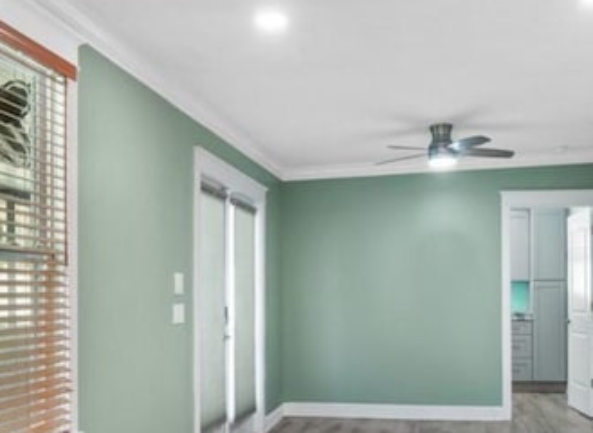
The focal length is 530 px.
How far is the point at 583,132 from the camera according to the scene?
174 inches

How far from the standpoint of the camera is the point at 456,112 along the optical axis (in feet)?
13.2

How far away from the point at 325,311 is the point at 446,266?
1.40 m

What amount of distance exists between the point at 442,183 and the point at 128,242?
11.2 ft

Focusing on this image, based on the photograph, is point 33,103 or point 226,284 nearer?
point 33,103

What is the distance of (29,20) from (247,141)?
2.48 m

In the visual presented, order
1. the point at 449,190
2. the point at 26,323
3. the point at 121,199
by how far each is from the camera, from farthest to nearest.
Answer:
the point at 449,190 > the point at 121,199 > the point at 26,323

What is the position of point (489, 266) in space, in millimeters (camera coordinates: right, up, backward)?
(2003, -510, -5268)

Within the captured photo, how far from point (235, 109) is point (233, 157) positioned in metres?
0.67

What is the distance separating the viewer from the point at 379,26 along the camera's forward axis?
111 inches

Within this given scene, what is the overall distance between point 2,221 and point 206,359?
2075 millimetres

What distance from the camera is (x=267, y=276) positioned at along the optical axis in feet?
18.2

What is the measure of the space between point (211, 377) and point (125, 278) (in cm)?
143

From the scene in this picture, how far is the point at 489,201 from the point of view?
5.35 metres

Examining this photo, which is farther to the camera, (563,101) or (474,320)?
(474,320)

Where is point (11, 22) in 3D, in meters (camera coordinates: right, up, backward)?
(-1.13, 0.77, -2.56)

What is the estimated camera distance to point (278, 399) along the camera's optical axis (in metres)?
5.61

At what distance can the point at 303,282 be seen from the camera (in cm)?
591

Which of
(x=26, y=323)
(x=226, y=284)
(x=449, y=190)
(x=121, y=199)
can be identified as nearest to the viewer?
(x=26, y=323)

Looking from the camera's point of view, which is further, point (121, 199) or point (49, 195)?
point (121, 199)

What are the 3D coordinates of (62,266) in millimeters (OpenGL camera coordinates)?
(-1054, -249, -2705)

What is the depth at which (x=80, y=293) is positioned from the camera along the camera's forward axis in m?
2.79

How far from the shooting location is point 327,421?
5.39 m
